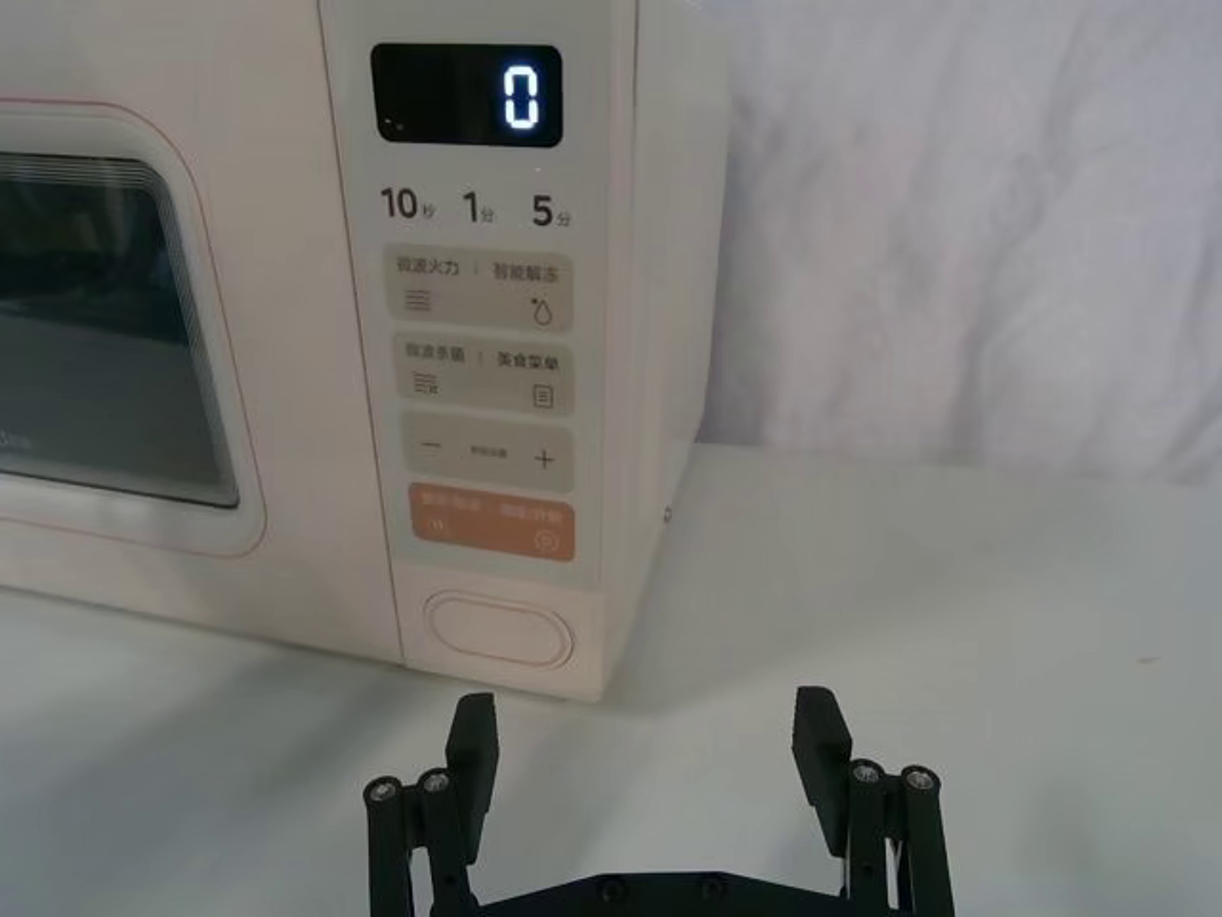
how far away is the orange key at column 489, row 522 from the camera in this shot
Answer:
The orange key at column 489, row 522 appears at a camera distance of 25.3 cm.
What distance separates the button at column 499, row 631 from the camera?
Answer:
The distance between the lens and the button at column 499, row 631 is 27.4 cm.
